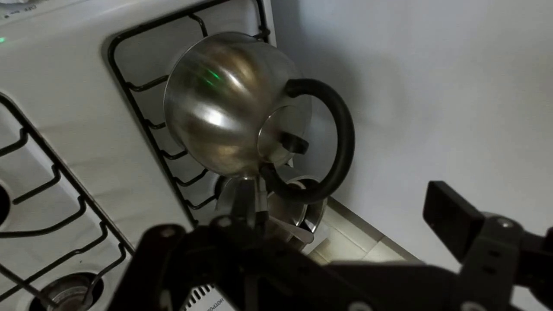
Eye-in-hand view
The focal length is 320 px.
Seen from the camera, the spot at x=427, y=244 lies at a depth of 0.644 m.
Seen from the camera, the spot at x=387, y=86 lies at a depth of 0.514 m.
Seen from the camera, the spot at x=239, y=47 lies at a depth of 0.380 m.
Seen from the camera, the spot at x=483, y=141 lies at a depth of 0.439 m.
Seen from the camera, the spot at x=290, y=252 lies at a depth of 0.091 m.
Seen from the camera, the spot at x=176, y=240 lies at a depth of 0.103 m.
